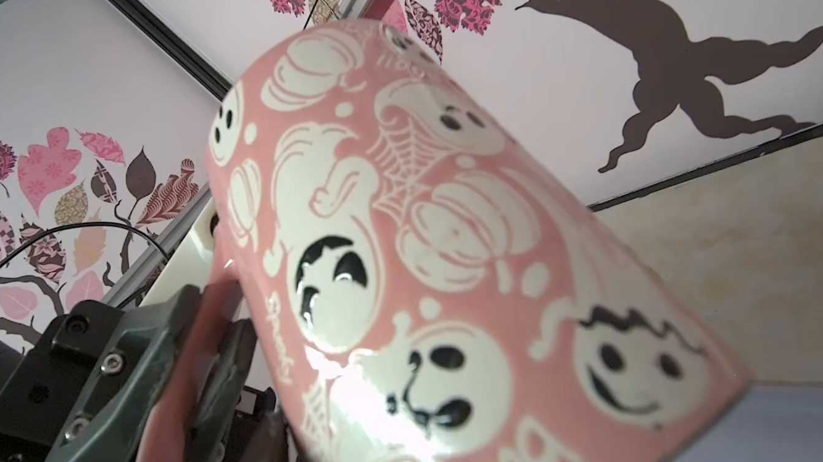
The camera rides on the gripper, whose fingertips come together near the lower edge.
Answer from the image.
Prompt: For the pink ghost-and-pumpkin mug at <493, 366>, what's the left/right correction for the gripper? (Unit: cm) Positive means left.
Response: -2.0

